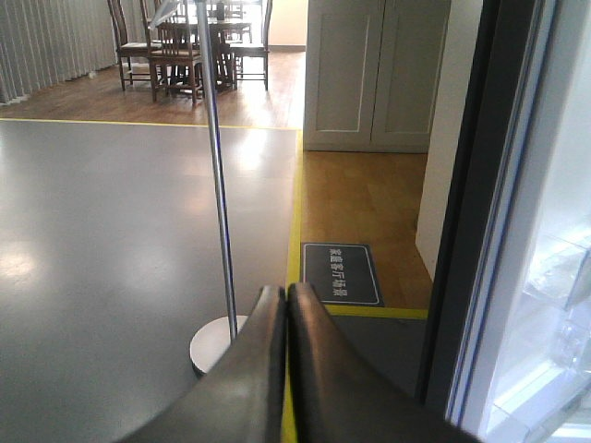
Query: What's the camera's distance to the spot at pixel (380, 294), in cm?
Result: approximately 165.9 cm
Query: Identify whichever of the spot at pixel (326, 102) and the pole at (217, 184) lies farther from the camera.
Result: the spot at pixel (326, 102)
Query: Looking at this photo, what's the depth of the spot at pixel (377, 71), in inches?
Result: approximately 116.1 in
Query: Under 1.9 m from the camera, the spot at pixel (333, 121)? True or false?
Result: false
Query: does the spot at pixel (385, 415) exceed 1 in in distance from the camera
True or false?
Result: true
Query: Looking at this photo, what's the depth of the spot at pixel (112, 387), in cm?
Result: approximately 127.5 cm
